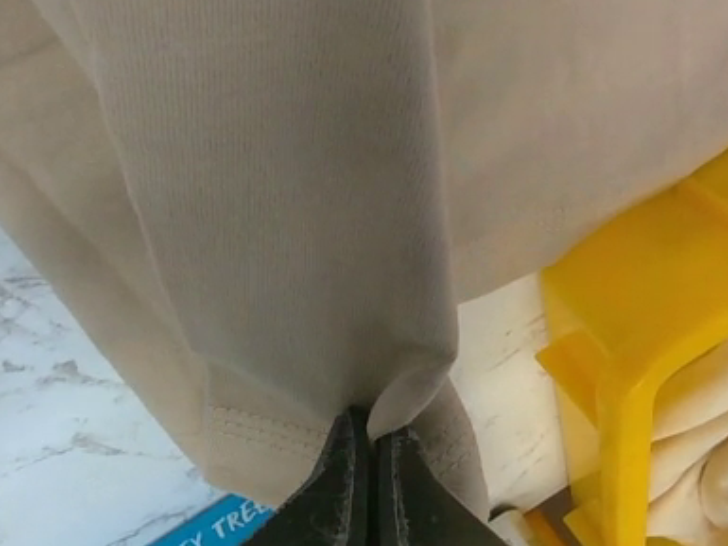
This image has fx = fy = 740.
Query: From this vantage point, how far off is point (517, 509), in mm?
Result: 352 millimetres.
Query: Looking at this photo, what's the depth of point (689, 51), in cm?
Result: 20.9 centimetres.
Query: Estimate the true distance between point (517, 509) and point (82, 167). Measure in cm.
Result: 27.8 centimetres.
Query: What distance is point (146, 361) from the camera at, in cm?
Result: 17.8 centimetres.
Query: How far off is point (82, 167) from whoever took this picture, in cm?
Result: 14.6 centimetres.
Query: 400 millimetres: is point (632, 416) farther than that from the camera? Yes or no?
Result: No.
